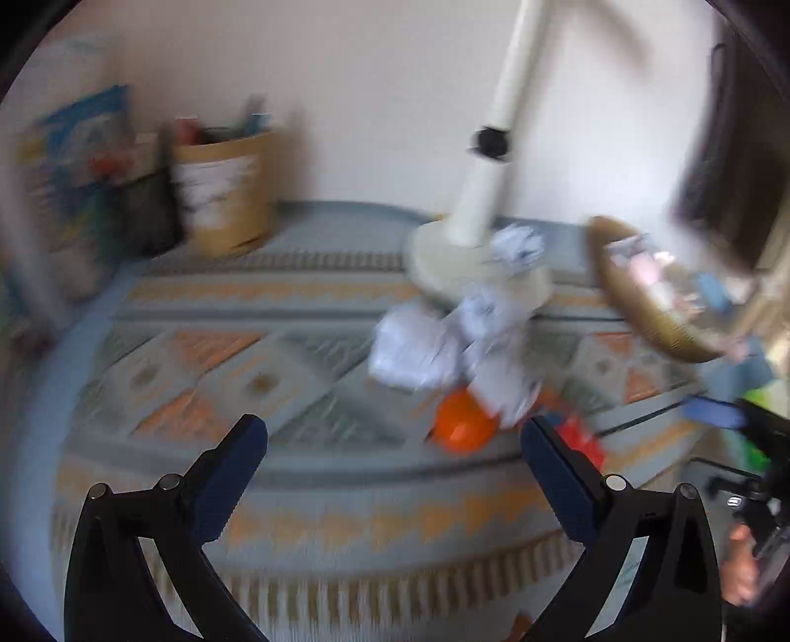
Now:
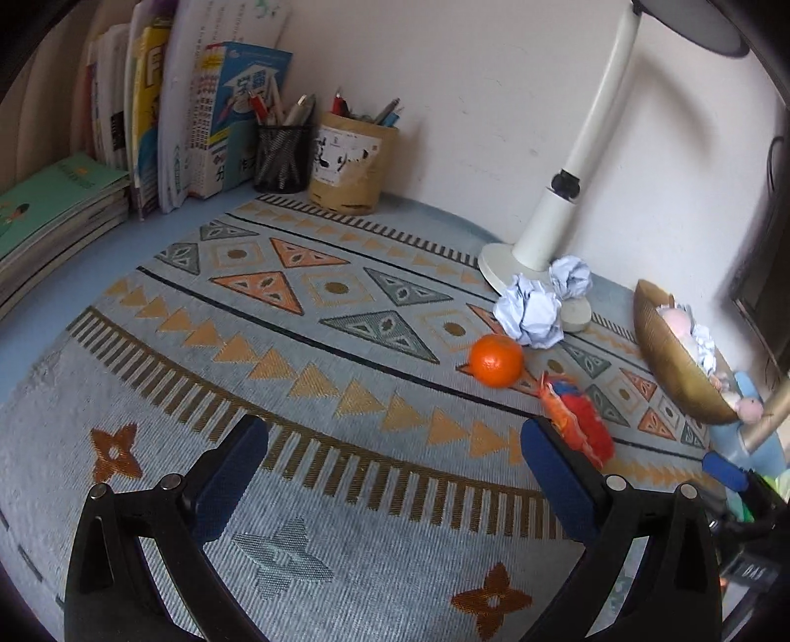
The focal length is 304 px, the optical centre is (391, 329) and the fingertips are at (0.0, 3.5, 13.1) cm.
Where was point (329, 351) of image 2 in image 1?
[287, 486]
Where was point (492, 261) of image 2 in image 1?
[427, 264]
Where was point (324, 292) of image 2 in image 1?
[251, 398]
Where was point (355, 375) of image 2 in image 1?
[326, 501]
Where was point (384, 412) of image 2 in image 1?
[369, 531]
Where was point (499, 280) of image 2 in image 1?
[440, 283]
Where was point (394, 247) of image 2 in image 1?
[308, 283]
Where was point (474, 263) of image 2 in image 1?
[401, 263]
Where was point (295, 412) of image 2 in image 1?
[289, 568]
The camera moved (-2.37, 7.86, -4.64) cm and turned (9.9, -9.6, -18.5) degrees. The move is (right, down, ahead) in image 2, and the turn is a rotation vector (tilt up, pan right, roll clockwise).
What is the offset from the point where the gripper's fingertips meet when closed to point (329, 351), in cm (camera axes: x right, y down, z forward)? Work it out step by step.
Same point in image 1: (287, 486)
Lens distortion: too large to triangulate
Depth ≈ 19.0 cm
Right of the camera = (x - centre x) * depth / focal length = (329 - 391) * 19.0 / 304 = -3.9 cm
Down from the camera = (y - centre y) * depth / focal length = (351 - 329) * 19.0 / 304 = 1.4 cm
From the fingertips = (right, down, depth) - fingertips = (-3.9, 1.4, 19.0) - (0.0, 3.5, 13.1) = (-3.9, -2.1, 5.9) cm
Is that point where the fingertips would close? no
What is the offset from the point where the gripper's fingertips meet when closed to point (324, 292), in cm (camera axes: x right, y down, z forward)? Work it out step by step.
Same point in image 1: (251, 398)
Lens distortion: small
Without the rotation = (251, 398) rotated by (-9.9, 9.6, 18.5) degrees = (282, 409)
Disparity in y = 409 - 292 = 117 px
Pixels from centre = 409 - 329 = 80 px
Depth = (focal length * move down - pixels from centre * move ahead) / disparity = (304 * 7.86 - 80 * (-4.64)) / 117 = (2389.44 - (-371.2)) / 117 = 2760.64 / 117 = 23.6 cm
Right of the camera ≈ -5.4 cm
Down from the camera ≈ -3.0 cm
From the fingertips = (right, down, depth) - fingertips = (-5.4, -3.0, 23.6) - (0.0, 3.5, 13.1) = (-5.4, -6.5, 10.5) cm
Is that point where the fingertips would close? no
